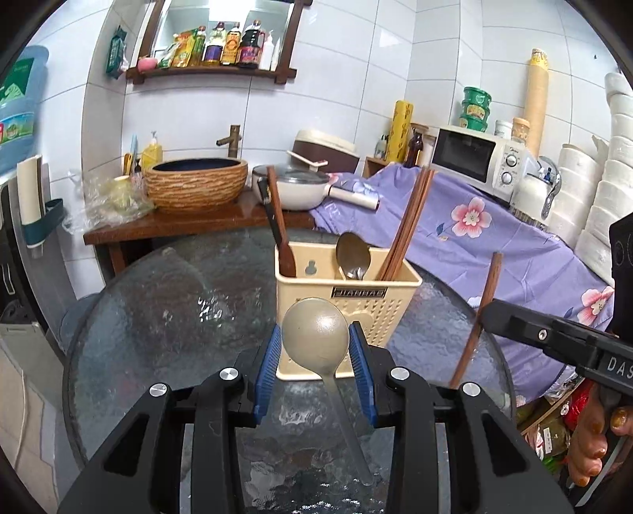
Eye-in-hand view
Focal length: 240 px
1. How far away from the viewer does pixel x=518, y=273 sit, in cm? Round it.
Around 53 centimeters.
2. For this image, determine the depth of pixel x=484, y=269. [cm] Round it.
Around 64 centimeters.
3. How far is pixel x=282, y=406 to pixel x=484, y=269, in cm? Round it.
Around 71 centimeters.
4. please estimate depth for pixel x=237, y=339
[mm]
Around 324 millimeters.
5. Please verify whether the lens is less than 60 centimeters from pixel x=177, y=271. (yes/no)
Yes.
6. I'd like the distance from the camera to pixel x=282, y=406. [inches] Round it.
Around 10 inches.
